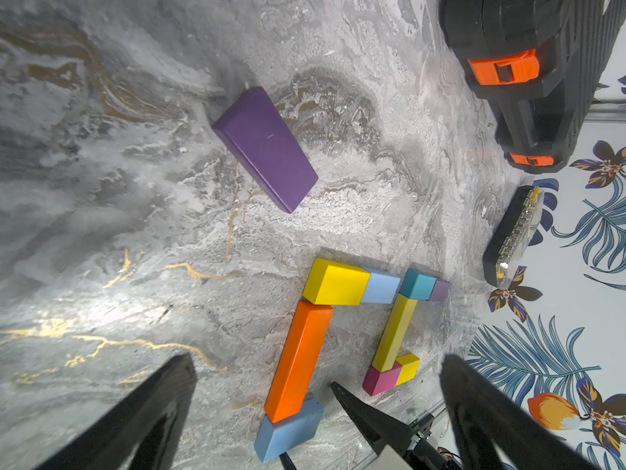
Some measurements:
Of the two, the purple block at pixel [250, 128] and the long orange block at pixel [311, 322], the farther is the long orange block.
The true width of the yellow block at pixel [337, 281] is 32 mm.
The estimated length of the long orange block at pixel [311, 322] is 94 mm.
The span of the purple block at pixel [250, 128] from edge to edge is 31 mm.
